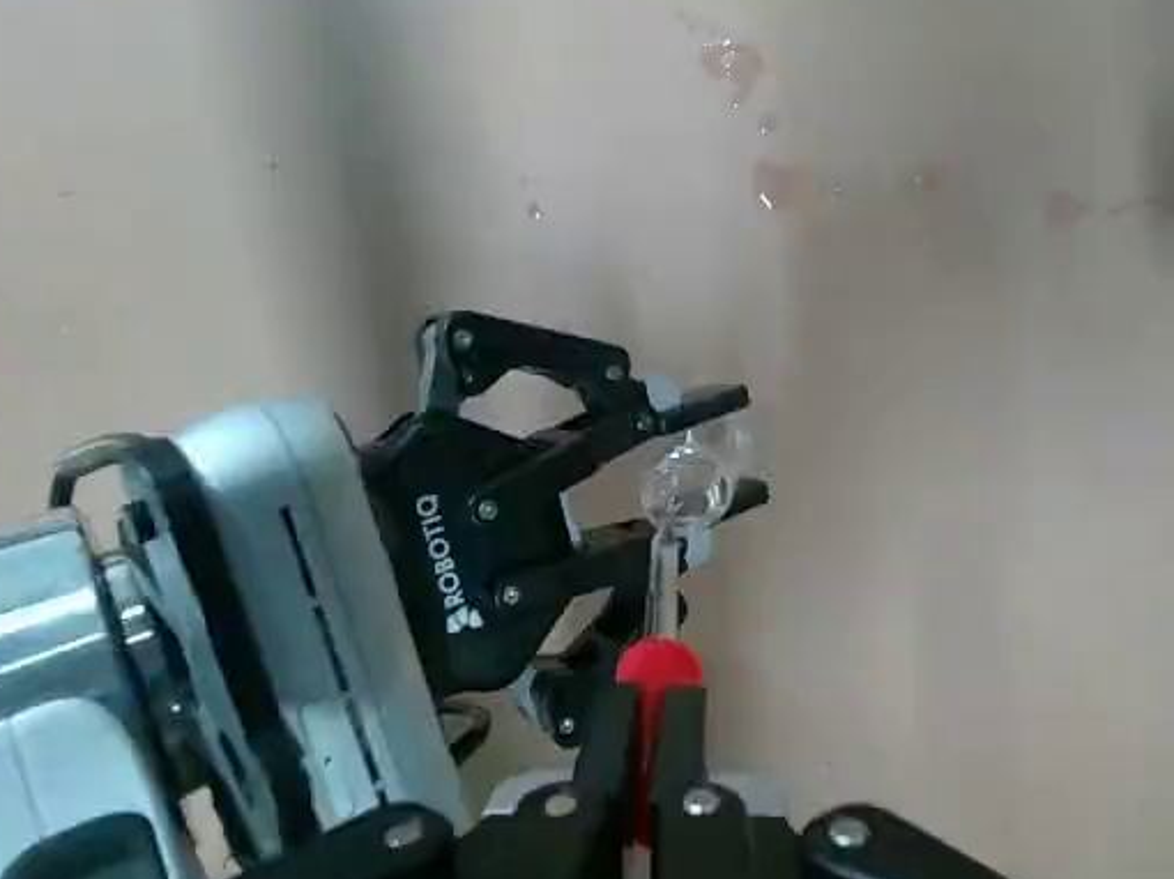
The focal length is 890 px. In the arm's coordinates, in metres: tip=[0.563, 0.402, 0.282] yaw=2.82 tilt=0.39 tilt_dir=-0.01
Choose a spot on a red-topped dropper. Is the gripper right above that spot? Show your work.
Red-topped dropper: at (661, 668)
Going straight down, the gripper lands at: (913, 399)
Error right in the picture ≈ 0.001 m
Error up in the picture ≈ 0.012 m (measured in the arm's xy plane; from this camera angle, the point appears below the landing spot)
Picture right, in the arm's axes = (cos(yaw), sin(yaw)) = (cos(2.82), sin(2.82)) = (-0.949, 0.316)
Picture up, in the arm's axes = (-sin(yaw), cos(yaw)) = (-0.316, -0.949)
Move = error right · picture right + error up · picture up = 0.001 · (-0.949, 0.316) + 0.012 · (-0.316, -0.949) = (-0.005, -0.011) m
Target = tip + move = (0.563, 0.402) + (-0.005, -0.011) = (0.558, 0.391) m
Distance to move = √((-0.005)² + (-0.011)²) = 0.012 m
Lined up (within 0.02 m)? 0.012 < 0.02, so yes
